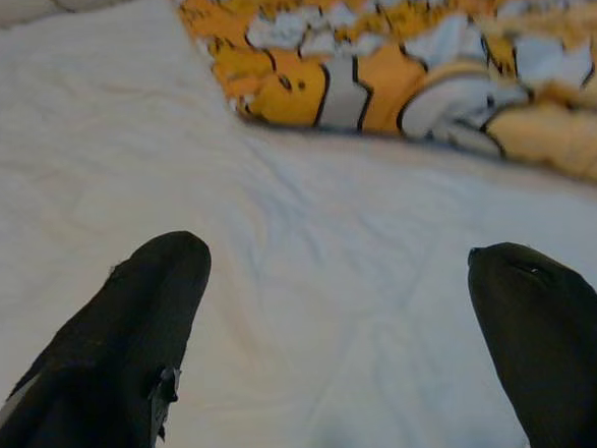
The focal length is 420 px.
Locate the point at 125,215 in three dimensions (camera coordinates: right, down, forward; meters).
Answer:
(-0.166, -0.008, 0.400)

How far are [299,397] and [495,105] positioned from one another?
0.30 meters

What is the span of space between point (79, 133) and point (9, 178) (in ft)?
0.32

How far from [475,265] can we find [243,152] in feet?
1.25

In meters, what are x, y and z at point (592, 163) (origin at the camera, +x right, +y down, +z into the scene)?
(0.246, -0.051, 0.339)

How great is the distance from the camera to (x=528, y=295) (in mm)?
77

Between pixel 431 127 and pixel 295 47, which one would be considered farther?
pixel 295 47

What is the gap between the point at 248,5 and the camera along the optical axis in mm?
796

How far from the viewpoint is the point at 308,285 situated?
1.044 feet

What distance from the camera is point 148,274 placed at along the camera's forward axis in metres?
0.08

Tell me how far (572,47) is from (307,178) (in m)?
0.35

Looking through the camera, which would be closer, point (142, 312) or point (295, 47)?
point (142, 312)

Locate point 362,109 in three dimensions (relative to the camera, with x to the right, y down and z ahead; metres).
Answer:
(0.065, -0.115, 0.416)

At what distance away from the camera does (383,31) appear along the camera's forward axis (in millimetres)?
627

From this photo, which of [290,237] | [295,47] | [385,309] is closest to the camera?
[385,309]

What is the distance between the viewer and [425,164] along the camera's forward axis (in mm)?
404

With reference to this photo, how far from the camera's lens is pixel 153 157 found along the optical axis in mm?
467

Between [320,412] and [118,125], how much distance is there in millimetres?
441

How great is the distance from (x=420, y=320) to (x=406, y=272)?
42 mm

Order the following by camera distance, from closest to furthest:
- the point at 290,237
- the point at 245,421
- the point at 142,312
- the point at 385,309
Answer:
the point at 142,312 → the point at 245,421 → the point at 385,309 → the point at 290,237

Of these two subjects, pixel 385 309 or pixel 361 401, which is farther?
pixel 385 309

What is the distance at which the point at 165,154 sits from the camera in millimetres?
469

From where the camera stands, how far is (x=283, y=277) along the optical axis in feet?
1.07
